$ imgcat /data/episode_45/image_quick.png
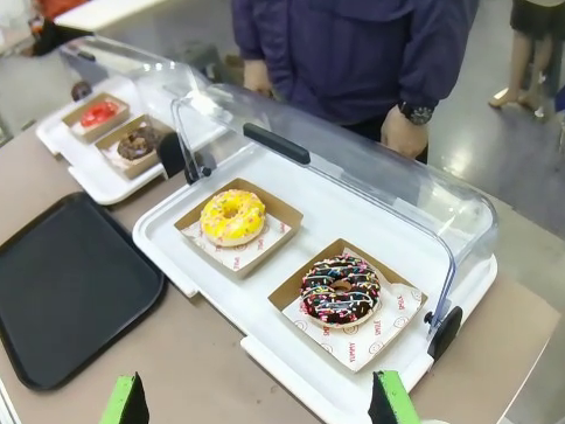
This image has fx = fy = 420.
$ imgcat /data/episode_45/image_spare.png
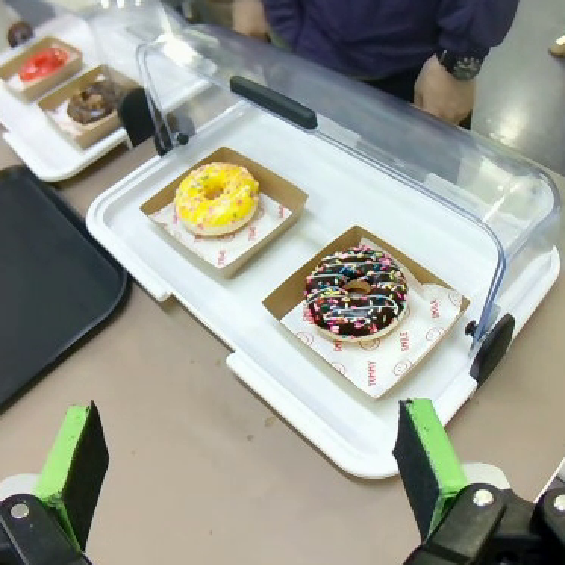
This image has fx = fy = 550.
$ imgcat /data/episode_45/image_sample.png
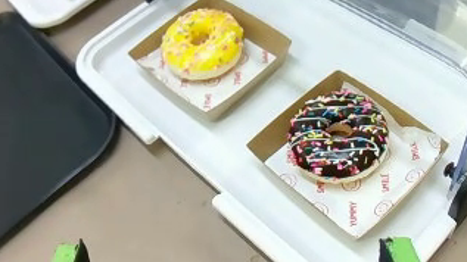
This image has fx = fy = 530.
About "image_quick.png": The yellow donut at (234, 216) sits 0.589 m from the camera.
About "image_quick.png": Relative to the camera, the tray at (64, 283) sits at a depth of 0.593 m.
